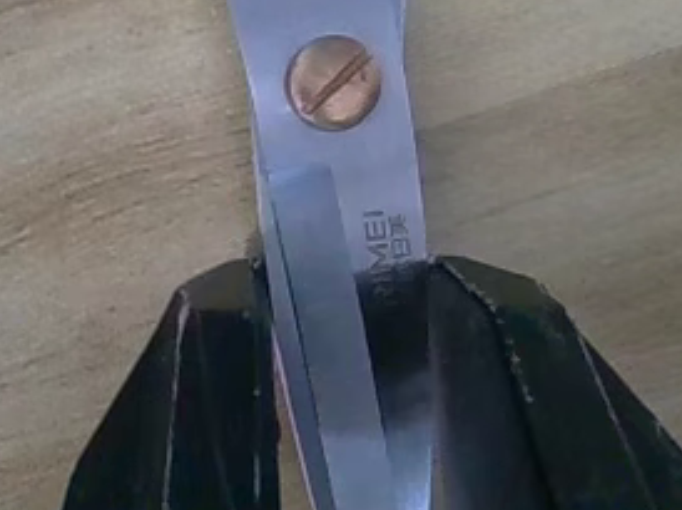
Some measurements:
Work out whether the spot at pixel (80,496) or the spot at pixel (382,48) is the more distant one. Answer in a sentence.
In terms of distance to the camera, between the spot at pixel (80,496) and the spot at pixel (382,48) the larger belongs to the spot at pixel (382,48).
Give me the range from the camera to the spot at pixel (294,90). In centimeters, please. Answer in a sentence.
In this image, the depth of the spot at pixel (294,90) is roughly 10.2 cm.
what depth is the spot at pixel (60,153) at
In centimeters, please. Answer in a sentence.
The spot at pixel (60,153) is at a depth of 10.4 cm.
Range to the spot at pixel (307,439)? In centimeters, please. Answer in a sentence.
Seen from the camera, the spot at pixel (307,439) lies at a depth of 10.6 cm.
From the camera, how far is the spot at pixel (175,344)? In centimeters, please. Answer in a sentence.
The estimated depth of the spot at pixel (175,344) from the camera is 8.2 cm.
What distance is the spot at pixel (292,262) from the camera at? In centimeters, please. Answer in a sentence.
From the viewpoint of this photo, the spot at pixel (292,262) is 10.0 cm away.
